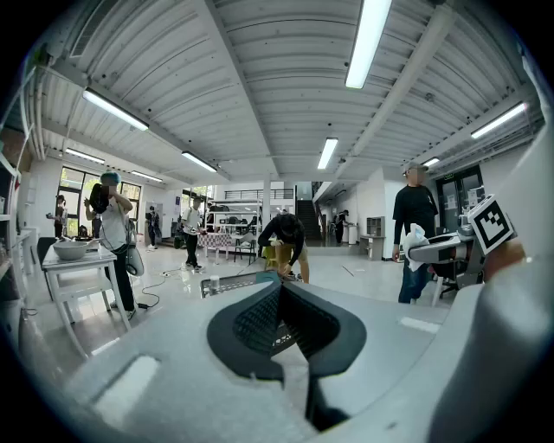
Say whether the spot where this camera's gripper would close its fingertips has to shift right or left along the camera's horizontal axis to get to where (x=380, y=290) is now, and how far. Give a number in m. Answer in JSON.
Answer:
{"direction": "right", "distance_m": 1.662}

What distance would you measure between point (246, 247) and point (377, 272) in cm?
317.1

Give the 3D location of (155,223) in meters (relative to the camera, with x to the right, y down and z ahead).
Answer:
(-5.100, 0.242, 4.292)

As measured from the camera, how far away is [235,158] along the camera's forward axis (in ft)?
10.557

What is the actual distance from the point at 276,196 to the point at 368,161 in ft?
11.764

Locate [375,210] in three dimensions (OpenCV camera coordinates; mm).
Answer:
(3187, -236, 3675)

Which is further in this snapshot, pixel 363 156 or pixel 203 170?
pixel 203 170

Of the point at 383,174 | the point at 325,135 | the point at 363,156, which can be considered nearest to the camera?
the point at 325,135

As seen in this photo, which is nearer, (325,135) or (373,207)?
(325,135)

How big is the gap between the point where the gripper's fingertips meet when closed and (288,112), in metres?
2.422

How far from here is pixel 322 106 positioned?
1.578 meters

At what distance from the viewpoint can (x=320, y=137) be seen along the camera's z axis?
235.3 cm

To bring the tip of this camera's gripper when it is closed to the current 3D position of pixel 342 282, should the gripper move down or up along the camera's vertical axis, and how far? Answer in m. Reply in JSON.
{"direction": "down", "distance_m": 1.132}

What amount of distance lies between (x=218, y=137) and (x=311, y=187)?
406.7 cm

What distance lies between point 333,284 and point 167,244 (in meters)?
5.942

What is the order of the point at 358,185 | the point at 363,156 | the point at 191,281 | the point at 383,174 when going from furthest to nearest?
the point at 358,185
the point at 383,174
the point at 363,156
the point at 191,281

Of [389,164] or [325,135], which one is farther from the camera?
[389,164]

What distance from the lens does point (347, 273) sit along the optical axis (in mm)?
2488

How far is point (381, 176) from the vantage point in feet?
10.690

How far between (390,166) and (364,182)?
1.173m

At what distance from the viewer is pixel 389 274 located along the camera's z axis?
2110 millimetres

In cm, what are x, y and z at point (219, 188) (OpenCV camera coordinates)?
(-254.9, -131.4, 540.5)

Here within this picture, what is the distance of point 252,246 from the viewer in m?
3.403

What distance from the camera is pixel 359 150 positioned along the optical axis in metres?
2.437

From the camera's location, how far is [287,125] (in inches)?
82.30

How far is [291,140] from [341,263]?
327.7cm

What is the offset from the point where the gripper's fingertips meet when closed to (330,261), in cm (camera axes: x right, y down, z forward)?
(148.4, 118.7, 332.7)
